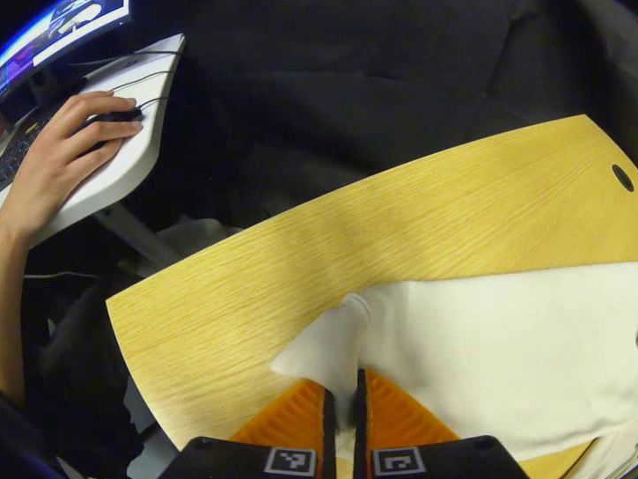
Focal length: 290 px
[request] Which is at a greater distance from the camera, pixel <377, 357> or pixel <141, 195>?
[reply] pixel <141, 195>
[request] Which is at a greater distance from the camera, pixel <373, 319> or pixel <432, 92>?
[reply] pixel <432, 92>
[request] Which is at a greater distance from the camera, pixel <384, 358> or pixel <441, 112>?
[reply] pixel <441, 112>
[request] Guess how far pixel <470, 295> is from the lens.
[reply] 15.1 cm
[request] How long would a straight line from pixel <373, 319> to pixel <432, 92> be?
[reply] 62.8 cm
[request] need distance pixel <377, 357> to pixel <141, 195>
[reply] 90.9 cm
